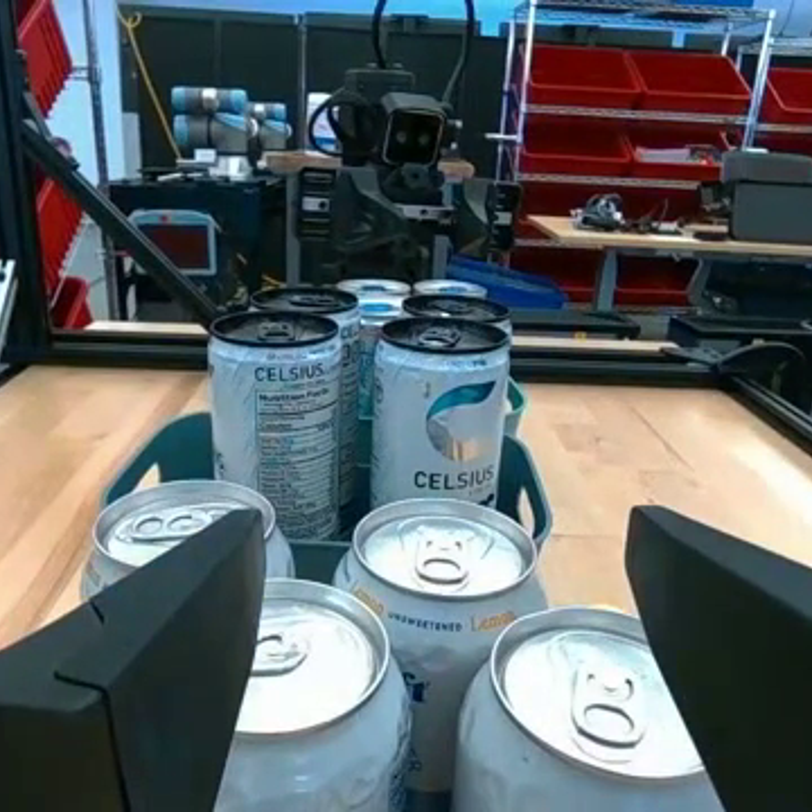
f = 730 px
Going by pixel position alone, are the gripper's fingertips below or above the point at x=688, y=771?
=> above
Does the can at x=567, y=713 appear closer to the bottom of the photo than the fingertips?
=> yes
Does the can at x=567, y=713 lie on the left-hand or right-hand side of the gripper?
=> right
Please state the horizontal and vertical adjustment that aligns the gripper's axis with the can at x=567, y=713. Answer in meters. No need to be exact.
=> right 0.03 meters and down 0.06 meters
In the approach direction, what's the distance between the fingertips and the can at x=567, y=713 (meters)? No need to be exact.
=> 0.03 meters
